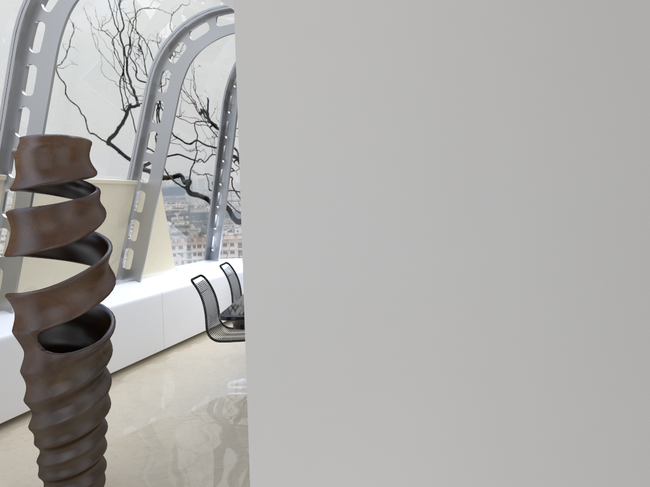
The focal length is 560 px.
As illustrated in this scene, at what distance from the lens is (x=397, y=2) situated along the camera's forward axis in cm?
26

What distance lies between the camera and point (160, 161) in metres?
5.44

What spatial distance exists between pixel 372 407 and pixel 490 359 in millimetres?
61

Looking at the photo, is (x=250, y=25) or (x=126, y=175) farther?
(x=126, y=175)

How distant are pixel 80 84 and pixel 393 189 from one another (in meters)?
4.89

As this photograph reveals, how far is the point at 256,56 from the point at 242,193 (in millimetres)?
67

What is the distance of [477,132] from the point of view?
25 centimetres

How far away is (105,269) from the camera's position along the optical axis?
2.78 metres

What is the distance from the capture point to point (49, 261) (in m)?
4.68

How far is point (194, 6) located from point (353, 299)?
5.26 m

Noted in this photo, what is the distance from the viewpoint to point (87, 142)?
2.73m

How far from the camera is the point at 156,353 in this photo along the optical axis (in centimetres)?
564

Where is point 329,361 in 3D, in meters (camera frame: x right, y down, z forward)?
(0.00, 0.06, 0.28)

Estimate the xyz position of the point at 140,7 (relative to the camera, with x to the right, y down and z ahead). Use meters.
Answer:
(-1.52, -1.94, 4.63)

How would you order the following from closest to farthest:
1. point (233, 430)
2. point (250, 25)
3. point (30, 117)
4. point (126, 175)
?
point (250, 25)
point (233, 430)
point (30, 117)
point (126, 175)

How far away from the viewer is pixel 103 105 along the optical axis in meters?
4.86

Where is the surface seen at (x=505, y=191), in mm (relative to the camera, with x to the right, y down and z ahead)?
(81, -23, 251)

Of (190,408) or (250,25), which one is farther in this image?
(190,408)

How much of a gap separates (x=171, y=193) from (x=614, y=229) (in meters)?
6.31

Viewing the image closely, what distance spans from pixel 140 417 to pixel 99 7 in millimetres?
3098

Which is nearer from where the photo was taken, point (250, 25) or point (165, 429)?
point (250, 25)

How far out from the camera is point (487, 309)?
258 millimetres

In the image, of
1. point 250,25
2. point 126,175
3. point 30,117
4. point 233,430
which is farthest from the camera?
point 126,175
